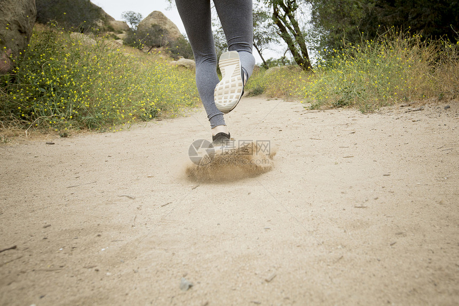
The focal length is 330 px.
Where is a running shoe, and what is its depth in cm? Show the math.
Pixel: (229, 82)
Endpoints: (226, 113), (232, 51)
Apparent span = sqrt((232 - 226)^2 + (113 - 51)^2) = 62 px
Physical span ≈ 25.0 cm
Depth = focal length * physical span / apparent span = 330 * 25.0 / 62 = 133.1 cm
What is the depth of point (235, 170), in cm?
136.0
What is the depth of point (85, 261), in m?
1.180
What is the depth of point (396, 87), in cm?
194.9
